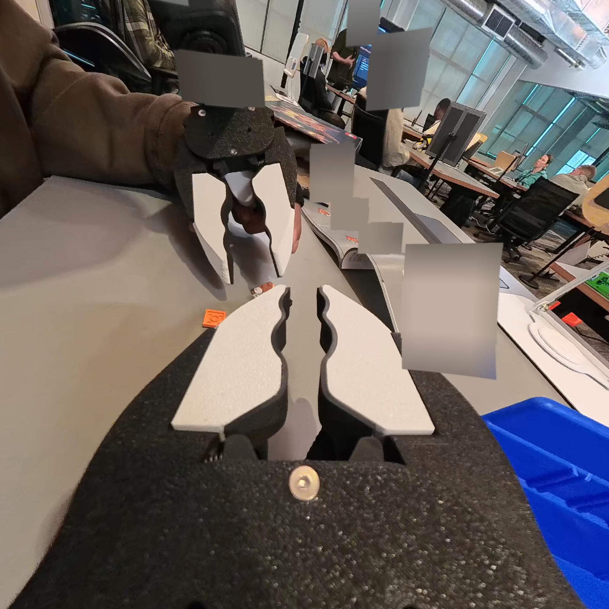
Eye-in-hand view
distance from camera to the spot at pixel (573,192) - 114 in
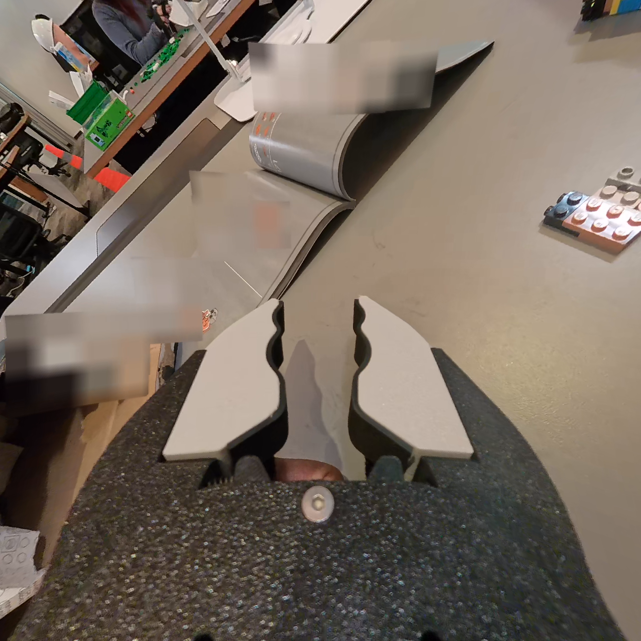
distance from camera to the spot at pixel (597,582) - 3 in
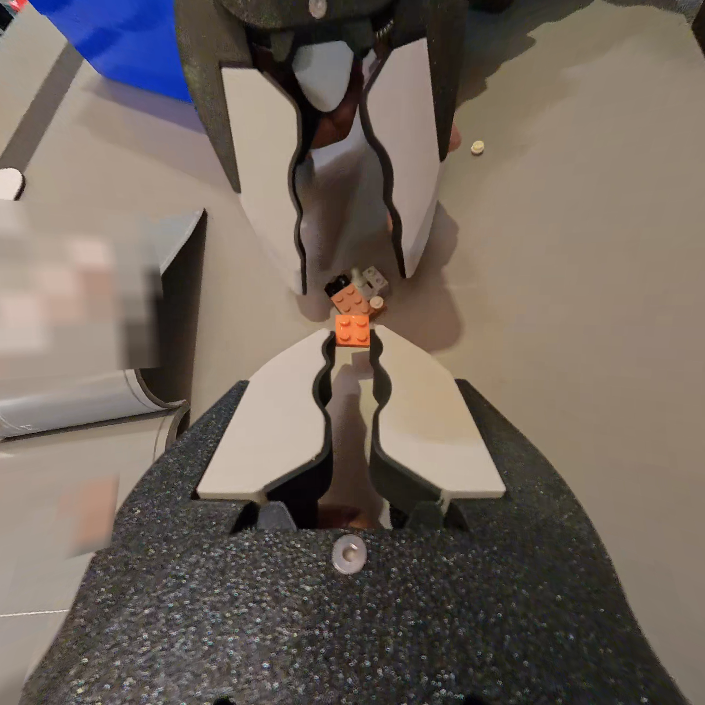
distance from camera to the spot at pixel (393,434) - 3 in
